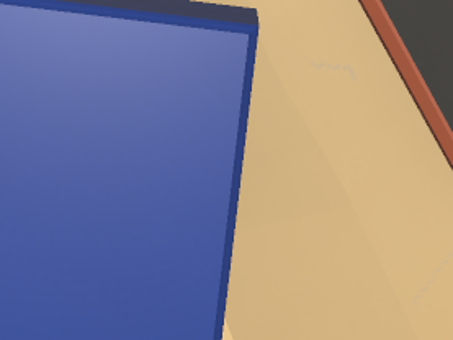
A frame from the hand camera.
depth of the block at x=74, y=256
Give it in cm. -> 10.2
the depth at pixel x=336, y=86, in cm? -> 12.8
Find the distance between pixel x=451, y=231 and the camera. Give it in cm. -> 13.3
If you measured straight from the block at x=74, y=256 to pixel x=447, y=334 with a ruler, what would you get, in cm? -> 6.2
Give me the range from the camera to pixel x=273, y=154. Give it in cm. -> 13.1
